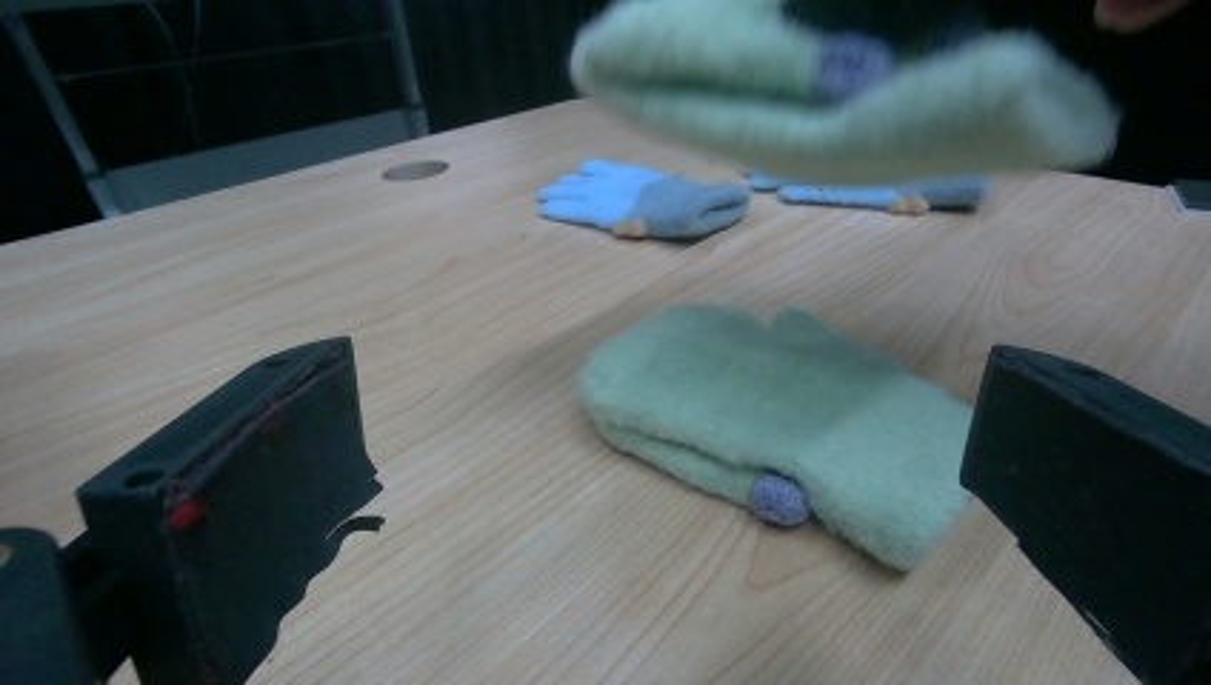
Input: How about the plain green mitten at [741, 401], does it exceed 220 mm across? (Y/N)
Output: N
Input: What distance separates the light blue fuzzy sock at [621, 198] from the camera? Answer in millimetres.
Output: about 355 mm
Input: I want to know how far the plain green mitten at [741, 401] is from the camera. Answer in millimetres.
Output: about 180 mm
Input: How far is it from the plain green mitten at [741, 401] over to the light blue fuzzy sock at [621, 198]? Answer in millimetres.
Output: about 204 mm
